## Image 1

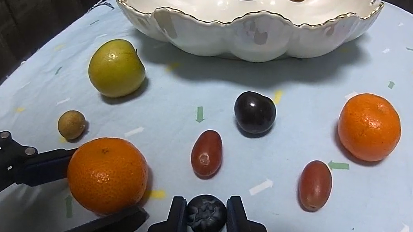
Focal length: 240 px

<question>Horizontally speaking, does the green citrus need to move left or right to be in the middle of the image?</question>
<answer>right</answer>
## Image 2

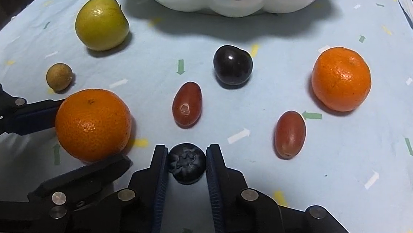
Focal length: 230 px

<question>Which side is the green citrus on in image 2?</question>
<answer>left</answer>
